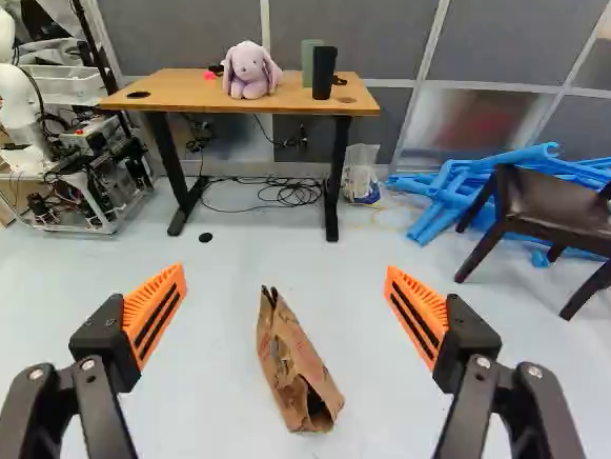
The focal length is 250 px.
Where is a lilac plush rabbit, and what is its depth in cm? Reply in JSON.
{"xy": [249, 72], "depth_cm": 89.5}
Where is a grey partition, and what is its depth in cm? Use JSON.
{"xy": [362, 17], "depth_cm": 120.7}
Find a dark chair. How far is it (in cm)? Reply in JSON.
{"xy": [546, 207], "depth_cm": 90.3}
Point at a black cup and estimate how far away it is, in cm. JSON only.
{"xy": [324, 74], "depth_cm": 94.2}
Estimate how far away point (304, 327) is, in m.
1.005
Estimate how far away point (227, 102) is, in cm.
92.2
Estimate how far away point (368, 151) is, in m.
1.429
